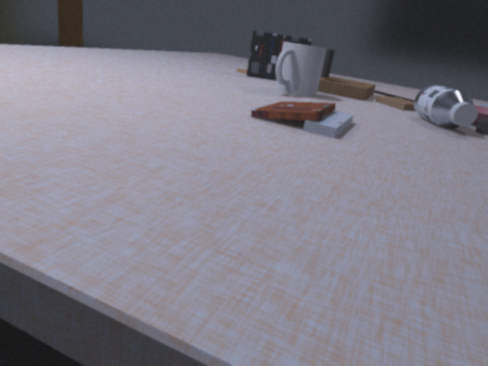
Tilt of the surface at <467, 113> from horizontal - 90°
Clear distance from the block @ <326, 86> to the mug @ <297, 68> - 0.056 m
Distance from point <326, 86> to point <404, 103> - 0.146 m
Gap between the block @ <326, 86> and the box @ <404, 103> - 0.017 m
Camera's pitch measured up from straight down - 68°
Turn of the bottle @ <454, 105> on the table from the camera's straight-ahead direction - 1°
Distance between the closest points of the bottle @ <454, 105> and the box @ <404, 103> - 0.055 m
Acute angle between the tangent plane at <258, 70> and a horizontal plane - 90°
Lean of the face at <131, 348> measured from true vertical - 0°
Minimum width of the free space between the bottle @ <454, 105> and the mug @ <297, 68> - 0.154 m
